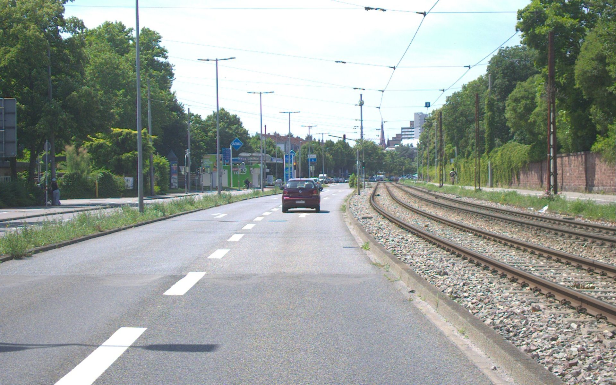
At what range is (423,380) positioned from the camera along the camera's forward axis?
8.41 metres

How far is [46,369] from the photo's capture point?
8.89 meters

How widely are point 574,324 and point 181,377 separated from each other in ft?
12.7

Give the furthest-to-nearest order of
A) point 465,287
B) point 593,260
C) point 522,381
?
point 593,260, point 465,287, point 522,381

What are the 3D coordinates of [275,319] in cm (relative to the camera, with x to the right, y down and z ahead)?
(-34, 141, 1196)

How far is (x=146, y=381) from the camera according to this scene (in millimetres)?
8263

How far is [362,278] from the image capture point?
55.5 feet

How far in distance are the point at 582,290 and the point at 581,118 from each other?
50493 mm

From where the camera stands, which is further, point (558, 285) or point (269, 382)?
point (558, 285)

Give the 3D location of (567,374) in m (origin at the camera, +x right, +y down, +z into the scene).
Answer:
(1.90, 1.34, 8.01)

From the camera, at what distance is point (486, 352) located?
9.43 meters

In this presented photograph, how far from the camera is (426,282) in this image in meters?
14.6

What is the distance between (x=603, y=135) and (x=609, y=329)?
55600mm

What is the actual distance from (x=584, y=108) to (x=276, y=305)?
52.8 m

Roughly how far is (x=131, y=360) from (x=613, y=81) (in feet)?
163

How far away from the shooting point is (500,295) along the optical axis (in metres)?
12.9

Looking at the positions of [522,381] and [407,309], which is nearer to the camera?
[522,381]

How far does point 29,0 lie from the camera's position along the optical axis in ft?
248

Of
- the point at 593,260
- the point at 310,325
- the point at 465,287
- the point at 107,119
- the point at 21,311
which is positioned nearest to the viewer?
the point at 310,325

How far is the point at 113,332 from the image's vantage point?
10782 mm

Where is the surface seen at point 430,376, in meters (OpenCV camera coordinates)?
(0.96, 1.44, 8.45)

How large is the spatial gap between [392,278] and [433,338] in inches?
266

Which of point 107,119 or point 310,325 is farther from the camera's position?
point 107,119
